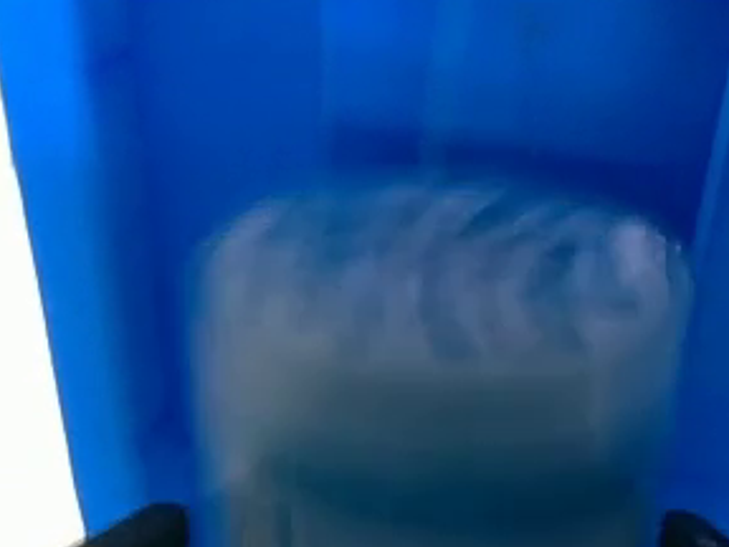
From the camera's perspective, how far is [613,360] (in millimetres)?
138

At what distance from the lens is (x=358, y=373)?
0.137 m

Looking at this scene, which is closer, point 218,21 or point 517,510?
point 517,510

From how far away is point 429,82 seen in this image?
201 millimetres

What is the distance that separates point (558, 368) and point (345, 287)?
1.26 inches

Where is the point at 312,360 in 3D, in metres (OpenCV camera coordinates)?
(-0.007, 0.012, 0.139)

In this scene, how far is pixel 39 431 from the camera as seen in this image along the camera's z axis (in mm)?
292

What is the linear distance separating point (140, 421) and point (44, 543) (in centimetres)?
17.6

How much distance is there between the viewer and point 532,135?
19.8cm

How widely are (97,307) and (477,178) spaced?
8.7 centimetres

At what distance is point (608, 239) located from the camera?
0.499ft

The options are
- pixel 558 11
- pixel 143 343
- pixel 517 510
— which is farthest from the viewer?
pixel 558 11

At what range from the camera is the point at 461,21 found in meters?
0.194

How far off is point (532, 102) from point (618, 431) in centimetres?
7.9

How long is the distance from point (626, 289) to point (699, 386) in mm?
74

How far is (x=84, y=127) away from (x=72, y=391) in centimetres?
4.2

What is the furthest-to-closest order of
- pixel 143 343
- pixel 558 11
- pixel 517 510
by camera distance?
pixel 558 11, pixel 143 343, pixel 517 510

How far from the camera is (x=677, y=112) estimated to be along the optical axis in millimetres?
186

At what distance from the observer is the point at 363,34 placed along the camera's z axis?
0.662 ft

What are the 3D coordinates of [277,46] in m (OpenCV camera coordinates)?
(-0.015, -0.039, 0.184)

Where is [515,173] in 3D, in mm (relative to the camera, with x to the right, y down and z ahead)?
(31, -20, 202)

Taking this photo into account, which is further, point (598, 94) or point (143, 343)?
point (598, 94)
